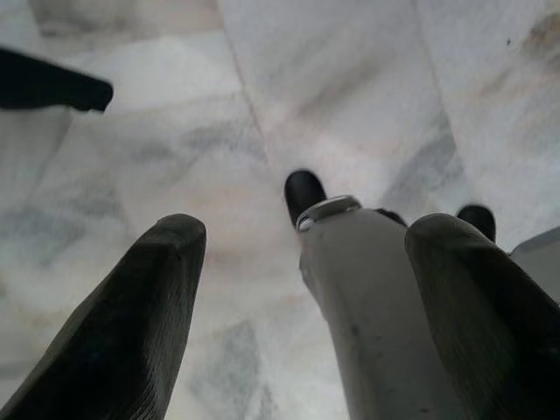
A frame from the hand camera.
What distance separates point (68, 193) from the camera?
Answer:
About 638 mm
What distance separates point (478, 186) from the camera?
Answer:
About 618 mm
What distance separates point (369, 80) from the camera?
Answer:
About 605 mm
